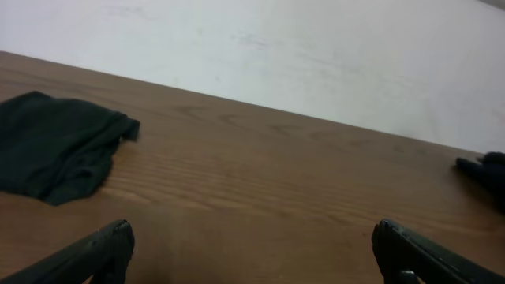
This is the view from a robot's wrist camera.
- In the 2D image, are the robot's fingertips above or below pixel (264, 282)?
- Above
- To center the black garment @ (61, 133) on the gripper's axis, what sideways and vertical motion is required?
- Left 23.8 cm, then down 5.6 cm
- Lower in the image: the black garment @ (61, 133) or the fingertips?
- The fingertips
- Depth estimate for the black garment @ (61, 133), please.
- Approx. 31.3 cm
